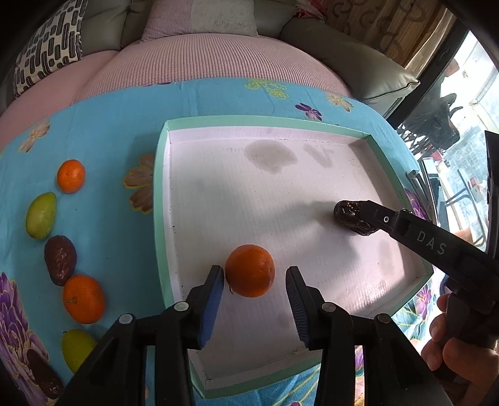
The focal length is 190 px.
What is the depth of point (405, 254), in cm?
19.3
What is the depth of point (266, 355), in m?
0.121
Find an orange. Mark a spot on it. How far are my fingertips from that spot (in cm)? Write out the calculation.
Where the fingertips would meet: at (252, 270), depth: about 13.1 cm
Orange: at (249, 270), depth: about 11.2 cm
Forward = object depth - fingertip depth = 11.2 - 13.1 = -1.9 cm
Right of the fingertips: about -0.1 cm
Down from the fingertips: about -0.5 cm
Distance = sqrt(forward^2 + right^2 + down^2) = sqrt((-1.9)^2 + (-0.1)^2 + (-0.5)^2) = 2.0 cm
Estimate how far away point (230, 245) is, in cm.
15.0
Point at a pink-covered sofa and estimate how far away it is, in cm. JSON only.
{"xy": [199, 59], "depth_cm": 28.1}
